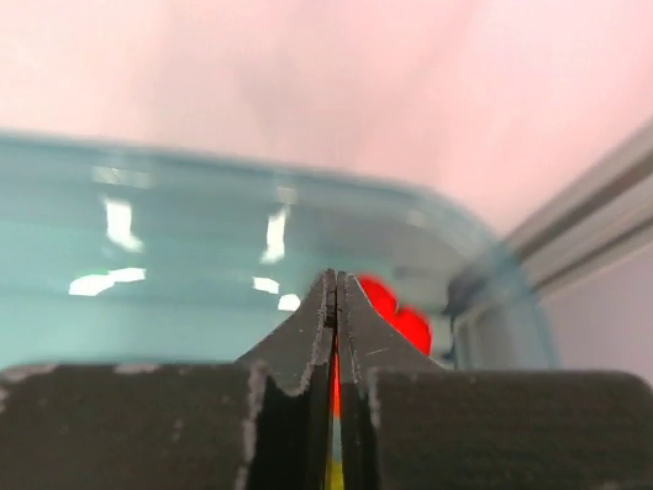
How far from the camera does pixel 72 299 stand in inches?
10.29

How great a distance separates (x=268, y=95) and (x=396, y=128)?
5.8 centimetres

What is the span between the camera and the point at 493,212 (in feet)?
0.867

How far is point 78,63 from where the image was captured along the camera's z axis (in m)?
0.188

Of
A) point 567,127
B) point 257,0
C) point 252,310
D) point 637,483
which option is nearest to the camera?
point 637,483

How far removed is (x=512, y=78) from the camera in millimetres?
187

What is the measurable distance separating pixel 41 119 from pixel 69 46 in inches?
1.99

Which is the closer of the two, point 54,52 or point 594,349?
point 54,52

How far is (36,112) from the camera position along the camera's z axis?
8.34 inches

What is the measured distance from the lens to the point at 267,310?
282 mm

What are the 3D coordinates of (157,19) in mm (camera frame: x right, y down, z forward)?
(-60, -80, 168)

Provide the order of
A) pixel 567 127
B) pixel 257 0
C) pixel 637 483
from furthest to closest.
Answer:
pixel 567 127 → pixel 257 0 → pixel 637 483

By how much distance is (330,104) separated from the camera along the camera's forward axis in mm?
203

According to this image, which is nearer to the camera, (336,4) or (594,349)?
(336,4)

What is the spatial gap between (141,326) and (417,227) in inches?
6.19

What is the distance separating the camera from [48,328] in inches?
9.95

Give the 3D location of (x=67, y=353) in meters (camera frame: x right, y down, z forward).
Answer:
(-0.132, 0.055, 0.250)

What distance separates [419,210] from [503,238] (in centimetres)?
6.4

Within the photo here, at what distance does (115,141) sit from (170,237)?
71mm

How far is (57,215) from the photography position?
0.872 ft

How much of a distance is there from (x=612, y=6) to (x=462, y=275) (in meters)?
0.193

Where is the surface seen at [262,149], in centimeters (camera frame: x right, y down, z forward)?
(-3.1, -4.6, 23.1)

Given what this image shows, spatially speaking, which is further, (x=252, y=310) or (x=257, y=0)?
(x=252, y=310)
